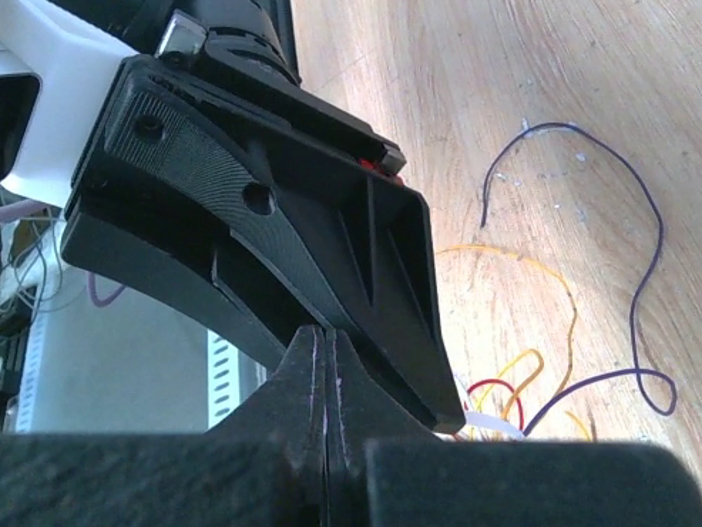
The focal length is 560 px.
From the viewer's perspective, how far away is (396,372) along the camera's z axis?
0.14 meters

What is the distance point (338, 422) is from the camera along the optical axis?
8.4 cm

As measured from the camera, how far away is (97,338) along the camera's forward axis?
650 mm

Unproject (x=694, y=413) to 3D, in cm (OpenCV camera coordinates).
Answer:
(16.2, 7.1, 26.2)

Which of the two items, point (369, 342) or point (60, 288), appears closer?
point (369, 342)

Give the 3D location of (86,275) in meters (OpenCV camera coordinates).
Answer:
(-0.347, 0.016, 0.724)

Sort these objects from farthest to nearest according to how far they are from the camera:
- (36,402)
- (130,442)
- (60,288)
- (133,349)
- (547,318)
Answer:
(60,288)
(36,402)
(133,349)
(547,318)
(130,442)

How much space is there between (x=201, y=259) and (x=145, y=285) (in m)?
0.02

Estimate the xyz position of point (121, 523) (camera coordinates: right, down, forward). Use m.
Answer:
(-0.013, 0.015, 0.030)

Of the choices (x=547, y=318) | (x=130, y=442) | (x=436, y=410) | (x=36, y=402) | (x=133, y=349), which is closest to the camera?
(x=130, y=442)

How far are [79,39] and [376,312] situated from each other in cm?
10.8

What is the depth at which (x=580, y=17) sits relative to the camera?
15.02 inches

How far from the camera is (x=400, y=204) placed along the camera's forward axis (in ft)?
0.62

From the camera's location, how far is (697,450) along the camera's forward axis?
25.7cm

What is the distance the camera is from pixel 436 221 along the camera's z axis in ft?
1.30

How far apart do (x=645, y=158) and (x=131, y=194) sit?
283mm

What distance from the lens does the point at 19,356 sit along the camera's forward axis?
768 mm

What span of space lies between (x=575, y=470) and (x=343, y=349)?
3.60 inches

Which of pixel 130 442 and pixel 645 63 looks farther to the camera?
pixel 645 63

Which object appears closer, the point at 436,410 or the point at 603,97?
the point at 436,410

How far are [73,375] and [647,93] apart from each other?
64.3 centimetres

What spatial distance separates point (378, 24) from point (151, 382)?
0.40 m

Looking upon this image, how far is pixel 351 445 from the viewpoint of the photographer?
0.241 ft
